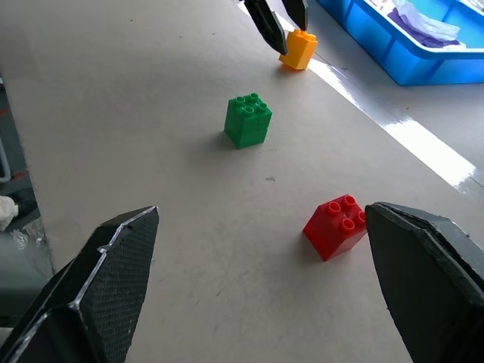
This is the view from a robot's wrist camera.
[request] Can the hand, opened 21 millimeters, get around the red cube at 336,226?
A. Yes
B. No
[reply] B
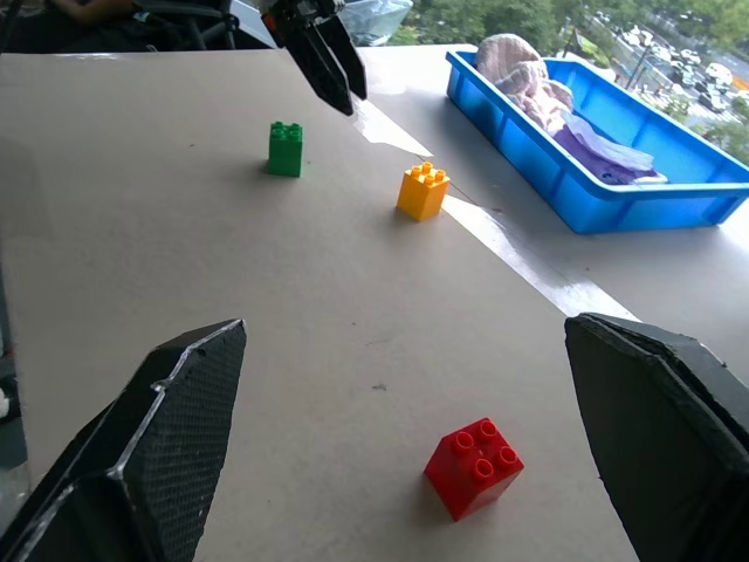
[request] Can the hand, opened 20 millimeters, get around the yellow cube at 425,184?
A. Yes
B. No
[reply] B
